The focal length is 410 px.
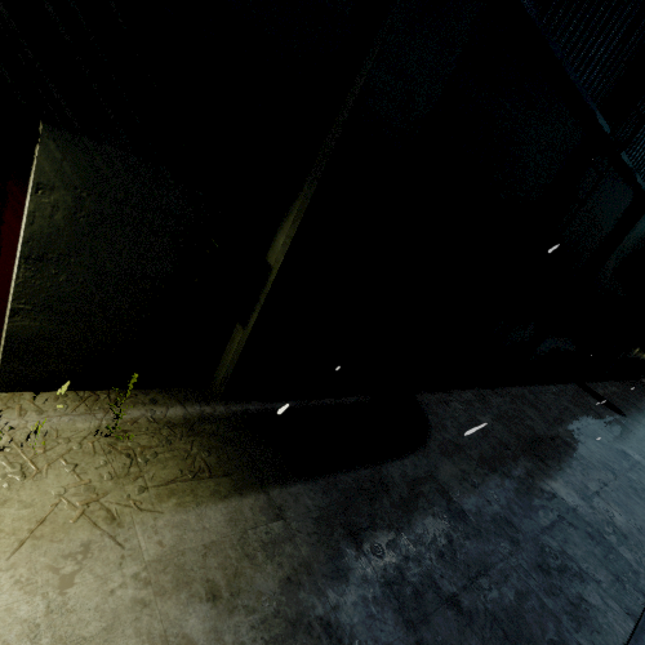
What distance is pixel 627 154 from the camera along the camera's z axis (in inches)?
280

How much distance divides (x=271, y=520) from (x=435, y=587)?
1.73 m

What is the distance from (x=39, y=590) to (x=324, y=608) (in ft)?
6.55

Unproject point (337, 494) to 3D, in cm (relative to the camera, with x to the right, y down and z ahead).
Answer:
(17, 185, 437)

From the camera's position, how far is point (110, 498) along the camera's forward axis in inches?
128

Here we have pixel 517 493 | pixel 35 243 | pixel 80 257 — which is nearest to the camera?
pixel 35 243

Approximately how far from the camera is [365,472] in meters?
4.89

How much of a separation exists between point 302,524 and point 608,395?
1480cm

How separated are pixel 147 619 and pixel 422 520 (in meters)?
3.01

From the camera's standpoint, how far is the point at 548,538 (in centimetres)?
541

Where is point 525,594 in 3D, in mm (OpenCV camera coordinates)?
(2198, 2938, 4348)

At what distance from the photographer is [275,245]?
165 inches

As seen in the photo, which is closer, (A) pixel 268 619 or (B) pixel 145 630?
(B) pixel 145 630

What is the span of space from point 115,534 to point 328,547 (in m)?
1.80

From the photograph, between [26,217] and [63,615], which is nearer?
[63,615]

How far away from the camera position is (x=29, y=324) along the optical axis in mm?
3425

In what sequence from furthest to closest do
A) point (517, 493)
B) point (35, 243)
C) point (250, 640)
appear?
1. point (517, 493)
2. point (35, 243)
3. point (250, 640)

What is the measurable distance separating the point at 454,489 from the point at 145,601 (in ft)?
13.1

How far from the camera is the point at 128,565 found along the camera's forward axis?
2.89 metres

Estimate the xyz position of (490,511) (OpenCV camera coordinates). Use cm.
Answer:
(223, 250, 535)

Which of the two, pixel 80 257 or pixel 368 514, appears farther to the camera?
pixel 368 514

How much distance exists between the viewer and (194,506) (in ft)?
11.5

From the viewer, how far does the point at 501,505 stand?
18.3 ft
